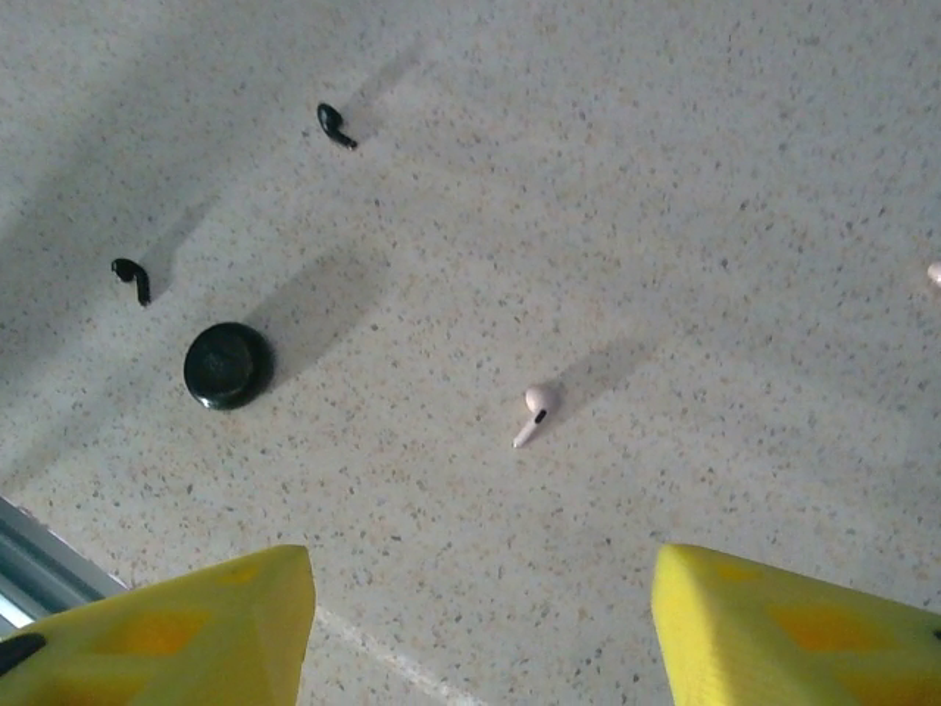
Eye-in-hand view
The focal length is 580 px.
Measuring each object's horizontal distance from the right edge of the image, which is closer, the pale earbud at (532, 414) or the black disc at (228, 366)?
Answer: the pale earbud
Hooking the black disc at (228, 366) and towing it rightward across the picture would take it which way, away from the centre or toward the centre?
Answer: toward the centre
